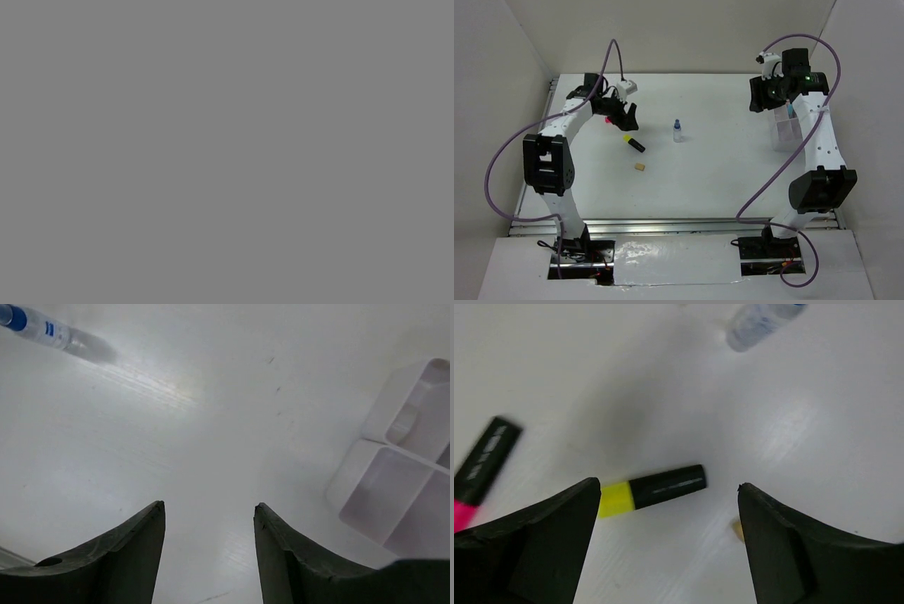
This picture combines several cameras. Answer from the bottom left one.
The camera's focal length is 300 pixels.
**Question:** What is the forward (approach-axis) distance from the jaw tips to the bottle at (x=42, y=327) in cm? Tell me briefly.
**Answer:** About 23.6 cm along the axis.

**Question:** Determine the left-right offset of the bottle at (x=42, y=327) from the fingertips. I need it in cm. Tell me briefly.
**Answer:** Just about 18.5 cm to the left.

